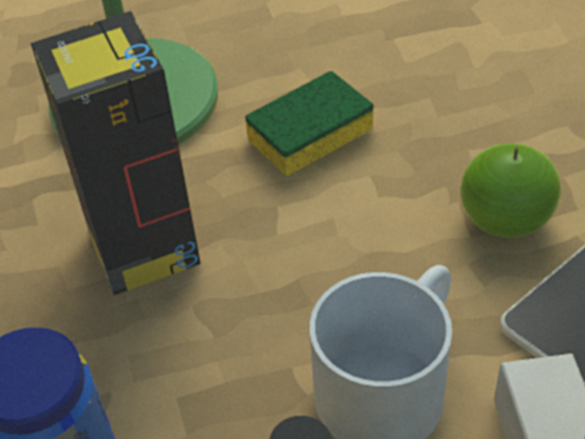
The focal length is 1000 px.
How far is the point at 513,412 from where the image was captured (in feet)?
1.930

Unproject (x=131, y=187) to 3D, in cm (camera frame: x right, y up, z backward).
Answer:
(-10.4, 2.1, -63.8)

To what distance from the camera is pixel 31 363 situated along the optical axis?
544 millimetres

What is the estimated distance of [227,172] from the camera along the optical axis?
78.0 cm

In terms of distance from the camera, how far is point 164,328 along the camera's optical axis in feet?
2.238

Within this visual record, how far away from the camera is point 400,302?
0.622 meters

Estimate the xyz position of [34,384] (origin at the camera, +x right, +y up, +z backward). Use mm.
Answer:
(-141, -90, -535)

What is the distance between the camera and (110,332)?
0.682m

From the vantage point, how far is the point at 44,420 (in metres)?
0.525

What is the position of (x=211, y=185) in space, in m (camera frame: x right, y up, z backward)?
(-0.063, 0.027, -0.772)

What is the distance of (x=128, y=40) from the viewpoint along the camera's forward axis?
604mm

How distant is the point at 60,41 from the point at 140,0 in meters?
0.346

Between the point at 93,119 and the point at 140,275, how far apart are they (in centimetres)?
15.1

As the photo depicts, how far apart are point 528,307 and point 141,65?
0.297 m

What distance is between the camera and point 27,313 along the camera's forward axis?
697 mm
